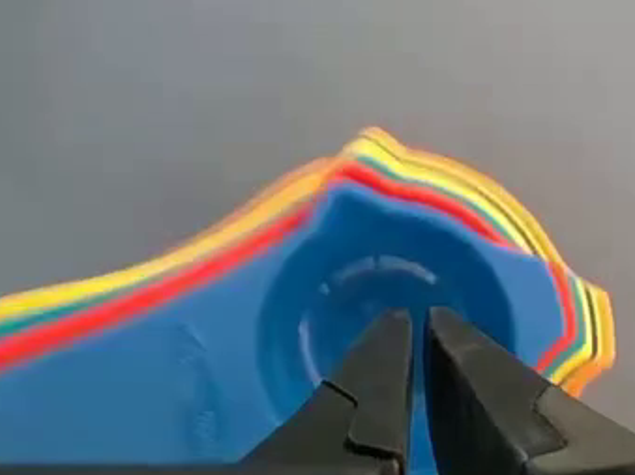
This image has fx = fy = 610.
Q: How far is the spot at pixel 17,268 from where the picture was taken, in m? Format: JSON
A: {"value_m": 0.170}
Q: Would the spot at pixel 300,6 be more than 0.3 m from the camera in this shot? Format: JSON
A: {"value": false}
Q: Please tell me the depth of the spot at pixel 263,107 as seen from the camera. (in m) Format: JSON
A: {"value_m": 0.164}
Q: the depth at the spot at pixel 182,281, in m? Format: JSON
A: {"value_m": 0.132}
